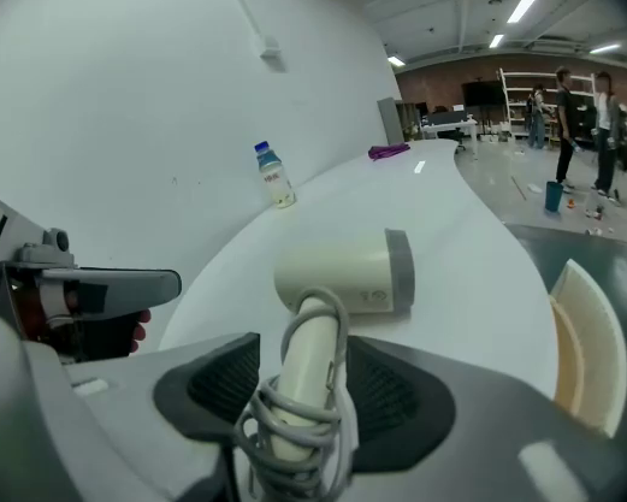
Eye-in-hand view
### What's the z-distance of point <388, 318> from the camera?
roughly 0.163 m

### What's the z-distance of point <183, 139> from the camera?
roughly 0.374 m

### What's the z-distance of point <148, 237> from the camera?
roughly 0.355 m

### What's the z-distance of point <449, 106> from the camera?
roughly 3.466 m

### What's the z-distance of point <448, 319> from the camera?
roughly 0.137 m

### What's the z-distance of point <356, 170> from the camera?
roughly 0.614 m

